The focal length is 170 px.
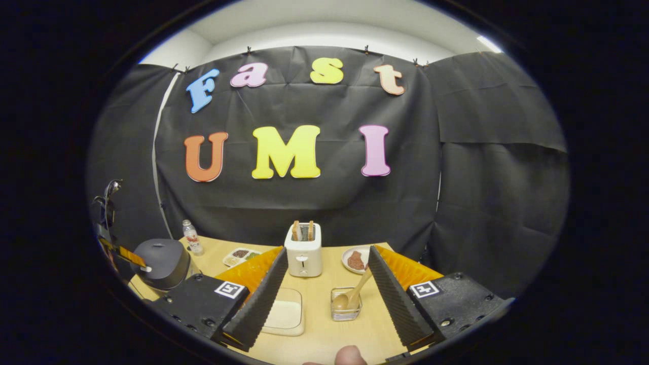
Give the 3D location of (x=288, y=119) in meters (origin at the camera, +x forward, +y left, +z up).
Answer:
(0.797, 0.202, 0.404)

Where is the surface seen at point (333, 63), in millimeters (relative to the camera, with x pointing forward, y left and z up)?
(775, -46, 903)

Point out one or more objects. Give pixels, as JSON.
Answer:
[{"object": "chopstick holder", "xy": [346, 310]}]

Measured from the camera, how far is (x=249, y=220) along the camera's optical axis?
31.45 inches

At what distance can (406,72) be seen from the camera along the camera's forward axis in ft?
2.684

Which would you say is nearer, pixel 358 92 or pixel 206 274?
pixel 206 274

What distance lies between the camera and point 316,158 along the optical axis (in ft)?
2.735

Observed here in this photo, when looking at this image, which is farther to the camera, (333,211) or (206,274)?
(333,211)

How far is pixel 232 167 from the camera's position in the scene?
767mm

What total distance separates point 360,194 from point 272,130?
0.617 metres

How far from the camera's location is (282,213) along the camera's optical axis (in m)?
0.820

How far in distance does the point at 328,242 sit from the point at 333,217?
0.556 ft

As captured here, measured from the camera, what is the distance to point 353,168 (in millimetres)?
840

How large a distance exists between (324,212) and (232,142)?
0.659 meters

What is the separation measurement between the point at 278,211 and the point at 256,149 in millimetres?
385

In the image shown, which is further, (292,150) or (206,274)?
(292,150)

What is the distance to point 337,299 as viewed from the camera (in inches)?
13.19

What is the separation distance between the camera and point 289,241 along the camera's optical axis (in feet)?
1.741
